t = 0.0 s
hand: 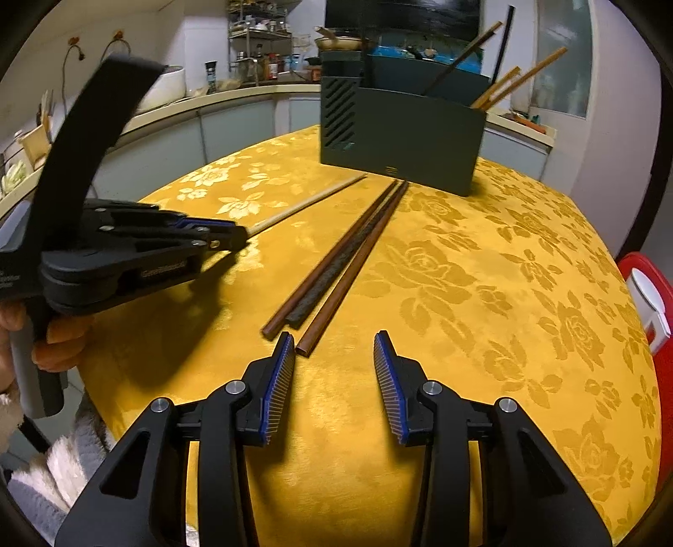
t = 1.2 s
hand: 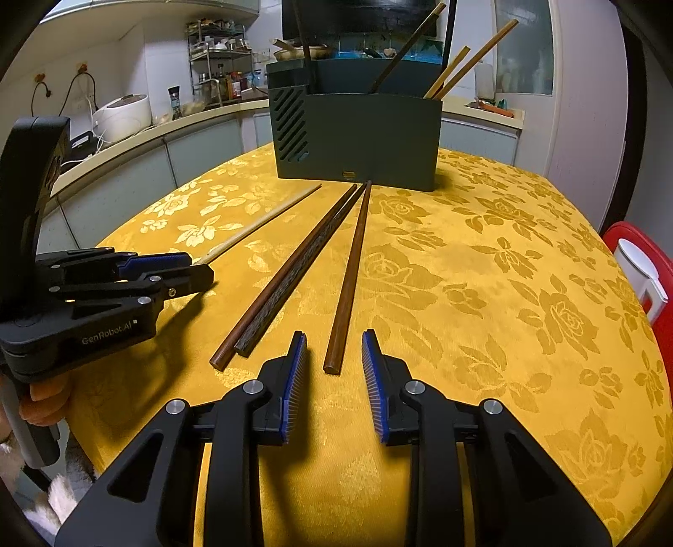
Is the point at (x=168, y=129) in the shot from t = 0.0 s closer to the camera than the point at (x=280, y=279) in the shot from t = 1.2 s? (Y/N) N
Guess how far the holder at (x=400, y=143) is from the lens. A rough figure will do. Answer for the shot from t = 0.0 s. 0.28 m
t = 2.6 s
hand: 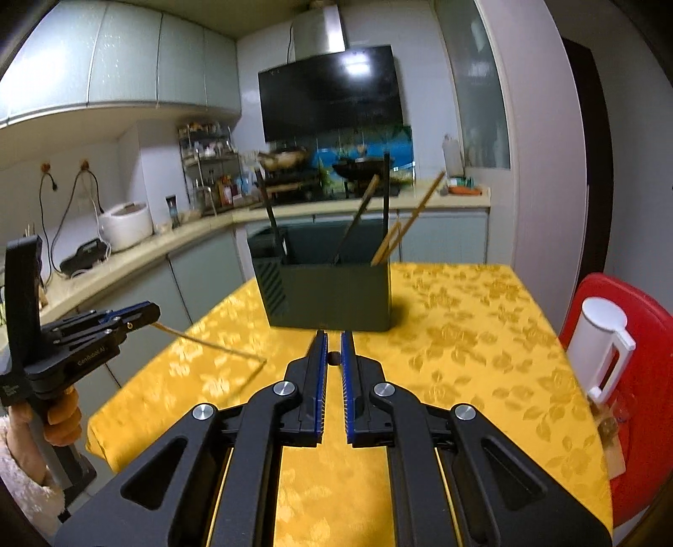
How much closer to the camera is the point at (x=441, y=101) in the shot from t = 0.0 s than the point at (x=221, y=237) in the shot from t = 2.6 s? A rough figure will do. 0.93 m
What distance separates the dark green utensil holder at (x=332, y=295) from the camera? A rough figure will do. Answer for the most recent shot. 0.38 m
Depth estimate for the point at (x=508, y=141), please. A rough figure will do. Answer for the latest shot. 0.59 m
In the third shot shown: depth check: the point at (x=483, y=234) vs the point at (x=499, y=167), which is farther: the point at (x=483, y=234)
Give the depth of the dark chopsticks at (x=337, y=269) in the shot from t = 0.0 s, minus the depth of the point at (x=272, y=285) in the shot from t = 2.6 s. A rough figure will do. -0.24 m
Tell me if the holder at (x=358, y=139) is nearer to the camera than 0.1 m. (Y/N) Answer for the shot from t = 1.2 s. N
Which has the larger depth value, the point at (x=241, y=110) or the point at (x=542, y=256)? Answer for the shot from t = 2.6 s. the point at (x=241, y=110)
